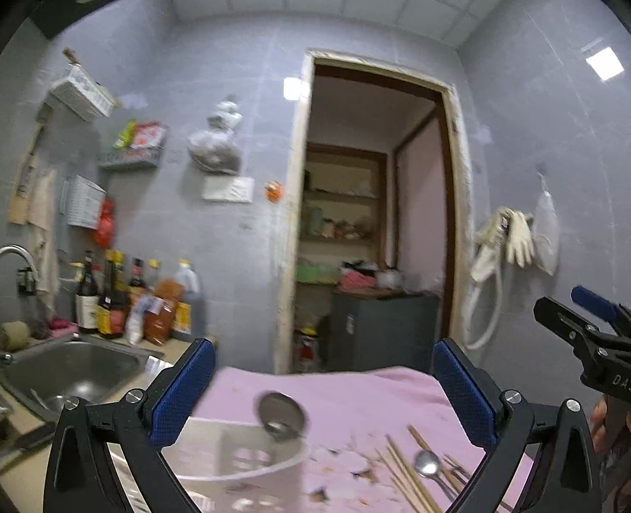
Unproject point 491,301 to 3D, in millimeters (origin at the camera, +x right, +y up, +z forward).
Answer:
(724, -179, 872)

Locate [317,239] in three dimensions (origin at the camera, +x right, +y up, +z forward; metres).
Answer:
(0.020, 0.144, 2.208)

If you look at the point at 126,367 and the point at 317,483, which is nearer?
the point at 317,483

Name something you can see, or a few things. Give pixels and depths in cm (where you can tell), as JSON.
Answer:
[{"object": "metal ladle", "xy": [283, 416], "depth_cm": 16.4}, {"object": "clear utensil holder", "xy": [236, 458]}, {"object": "spoon", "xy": [428, 465], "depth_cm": 22.3}, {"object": "pink cloth", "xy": [353, 400], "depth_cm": 43.4}]

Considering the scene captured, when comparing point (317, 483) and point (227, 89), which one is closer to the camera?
point (317, 483)

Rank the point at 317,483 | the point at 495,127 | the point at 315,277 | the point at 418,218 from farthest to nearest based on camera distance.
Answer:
the point at 315,277 → the point at 418,218 → the point at 495,127 → the point at 317,483

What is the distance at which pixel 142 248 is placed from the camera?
0.783 m

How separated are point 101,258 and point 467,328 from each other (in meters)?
1.455

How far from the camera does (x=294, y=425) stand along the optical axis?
0.161 meters

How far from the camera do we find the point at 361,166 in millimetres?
2289

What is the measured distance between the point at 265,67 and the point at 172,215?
2.383 feet

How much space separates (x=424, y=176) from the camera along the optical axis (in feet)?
5.221

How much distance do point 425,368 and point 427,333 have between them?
0.704 ft

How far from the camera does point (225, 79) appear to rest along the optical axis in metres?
0.847

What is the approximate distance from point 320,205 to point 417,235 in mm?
920

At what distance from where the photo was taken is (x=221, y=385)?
1.457 feet

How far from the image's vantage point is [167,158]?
31.85 inches

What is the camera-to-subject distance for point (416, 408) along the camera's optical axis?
15.29 inches
